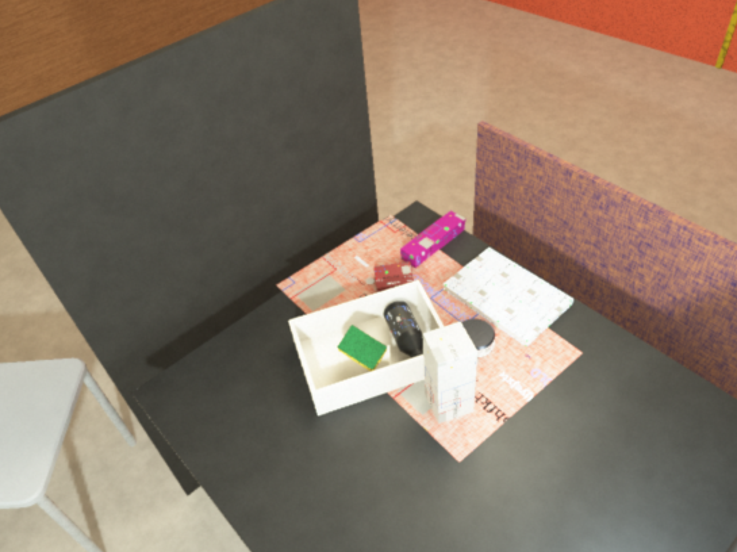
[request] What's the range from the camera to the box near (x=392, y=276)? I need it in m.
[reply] 1.50 metres, roughly.
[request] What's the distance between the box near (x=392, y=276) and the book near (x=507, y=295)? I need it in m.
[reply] Around 0.27 metres, point to point.
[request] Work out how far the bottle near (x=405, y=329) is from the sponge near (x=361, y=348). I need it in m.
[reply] That's roughly 0.11 metres.
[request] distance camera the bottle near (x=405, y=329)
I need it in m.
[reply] Maybe 1.35 metres.
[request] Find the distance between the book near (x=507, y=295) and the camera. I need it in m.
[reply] Close to 1.45 metres.
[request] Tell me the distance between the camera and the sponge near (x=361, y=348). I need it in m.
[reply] Roughly 1.30 metres.
